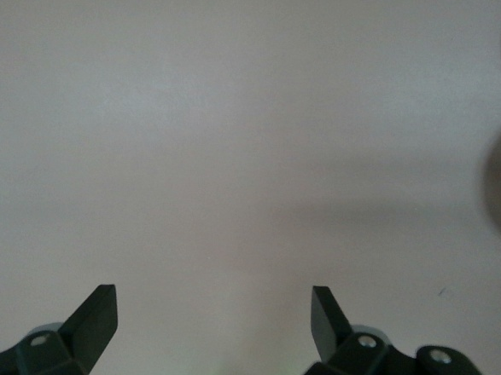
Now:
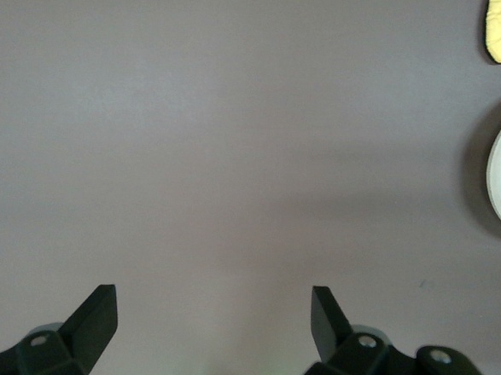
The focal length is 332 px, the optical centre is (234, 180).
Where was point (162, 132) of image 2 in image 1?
[185, 133]
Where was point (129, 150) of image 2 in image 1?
[152, 149]
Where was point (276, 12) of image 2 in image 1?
[301, 17]
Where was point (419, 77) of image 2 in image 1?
[443, 84]
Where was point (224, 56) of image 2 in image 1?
[249, 60]
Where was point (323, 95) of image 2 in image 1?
[346, 99]
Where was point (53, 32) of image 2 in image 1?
[83, 34]
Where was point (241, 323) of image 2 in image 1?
[256, 324]
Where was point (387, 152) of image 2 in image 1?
[408, 158]
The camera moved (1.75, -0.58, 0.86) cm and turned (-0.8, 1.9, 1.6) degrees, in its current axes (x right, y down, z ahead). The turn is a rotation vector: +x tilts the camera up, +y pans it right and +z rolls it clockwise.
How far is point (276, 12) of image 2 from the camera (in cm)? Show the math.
Same point in image 1: (301, 17)
Lens distortion: small
Without the rotation = (301, 17) rotated by (0.8, -1.9, -1.6) degrees = (285, 11)
Shift in x = 285 − 276 = 9 px, too small to triangulate
Estimated depth ≈ 56.9 cm
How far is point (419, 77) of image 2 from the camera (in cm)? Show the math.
Same point in image 1: (443, 84)
Lens distortion: small
Without the rotation = (443, 84) rotated by (0.8, -1.9, -1.6) degrees = (426, 75)
Shift in x = 426 − 419 = 7 px, too small to triangulate
Estimated depth ≈ 58.1 cm
